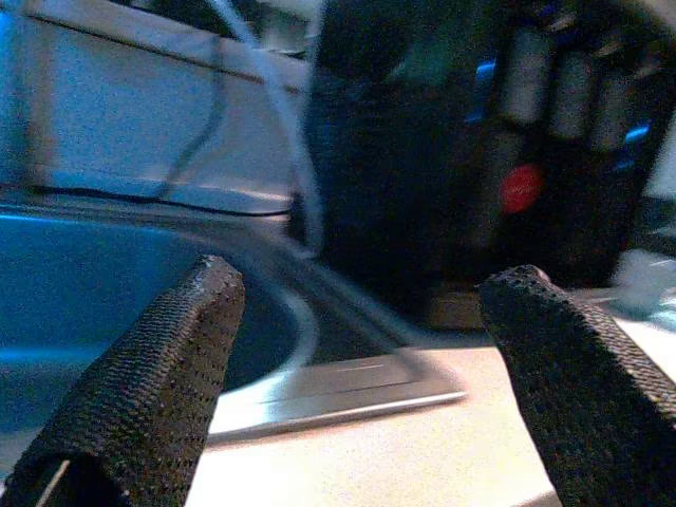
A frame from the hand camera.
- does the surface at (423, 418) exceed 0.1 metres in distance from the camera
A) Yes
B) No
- A
